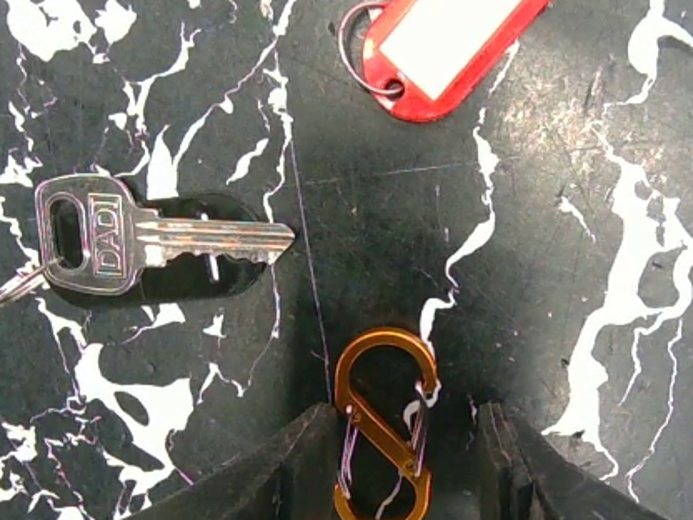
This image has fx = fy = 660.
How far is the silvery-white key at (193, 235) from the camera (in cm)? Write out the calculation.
True span ≈ 5.2 cm
Opposite edges: (40, 235), (294, 235)
Span in the image = 294 − 40 = 254 px
Depth = focal length × true span / span in the image = 660 × 5.2 / 254 = 13.5 cm
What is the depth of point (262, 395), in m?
0.15
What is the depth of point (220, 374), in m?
0.15
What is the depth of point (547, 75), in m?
0.13
